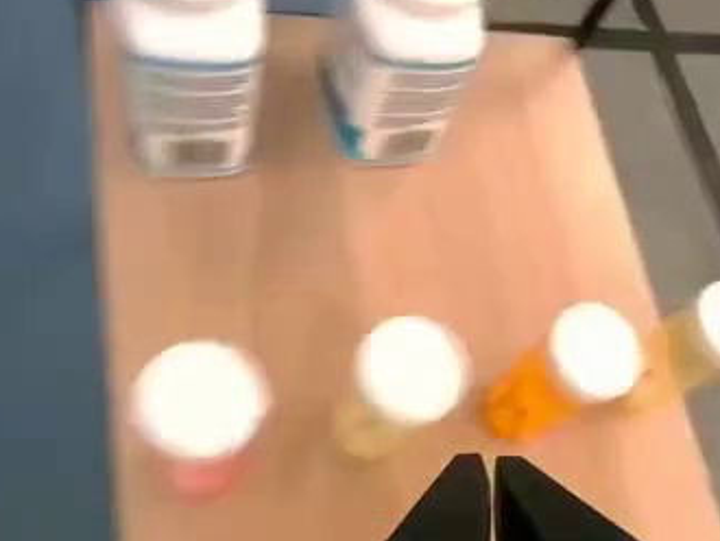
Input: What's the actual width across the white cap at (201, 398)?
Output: 2.7 cm
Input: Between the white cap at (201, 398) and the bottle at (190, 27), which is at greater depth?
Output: the bottle
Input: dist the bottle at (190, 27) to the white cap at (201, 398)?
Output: 10.0 cm
